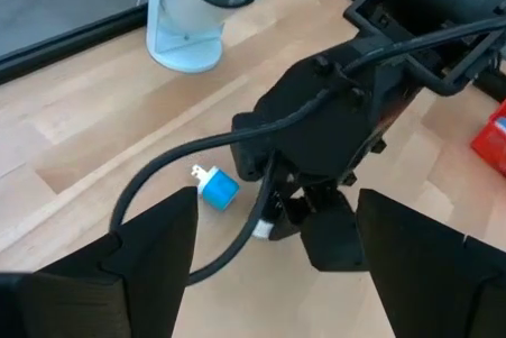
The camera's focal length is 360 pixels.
The distance between the lens and the blue block located at column 219, row 189 is 14.2 inches.
The lateral move that lines the hand up with the blue block located at column 219, row 189 is 1.3 inches left.
